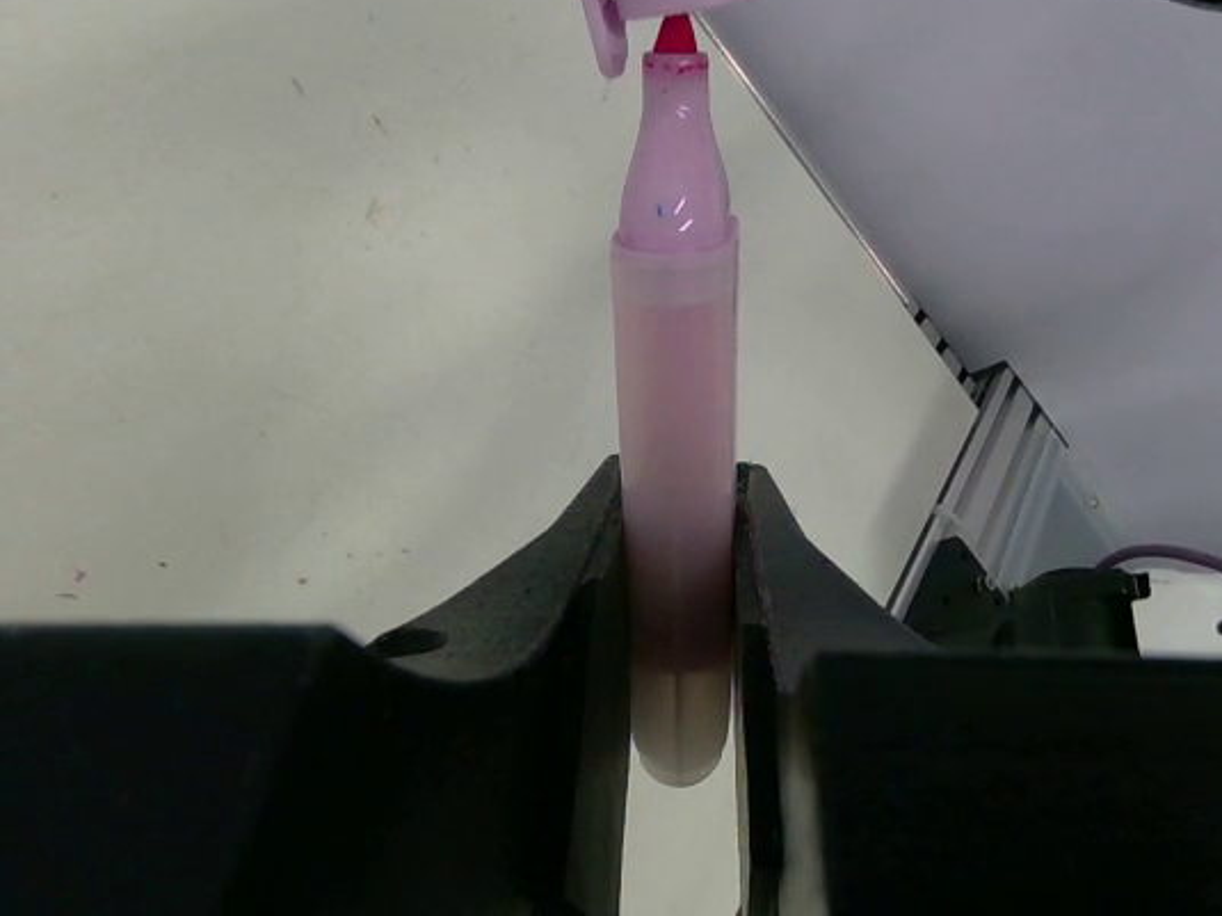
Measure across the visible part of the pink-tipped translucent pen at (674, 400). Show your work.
Actual span ~ 1.4 cm
Opposite edges: (620, 400), (734, 400)
Span in the image = 734 - 620 = 114 px
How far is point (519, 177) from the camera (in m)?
0.456
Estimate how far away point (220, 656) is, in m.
0.034
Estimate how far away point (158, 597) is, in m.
0.292
